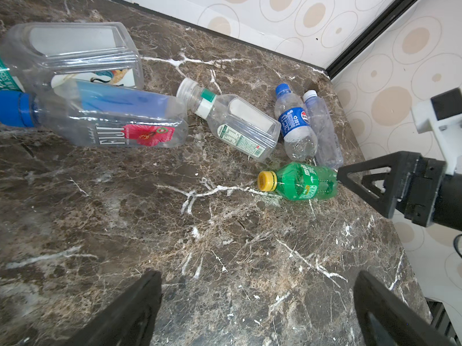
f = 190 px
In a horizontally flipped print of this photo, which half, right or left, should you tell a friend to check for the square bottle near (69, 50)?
Right.
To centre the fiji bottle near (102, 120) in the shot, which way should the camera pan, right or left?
Left.
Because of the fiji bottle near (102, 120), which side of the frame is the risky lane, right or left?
Left.
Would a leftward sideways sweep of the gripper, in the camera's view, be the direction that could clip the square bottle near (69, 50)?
Yes.
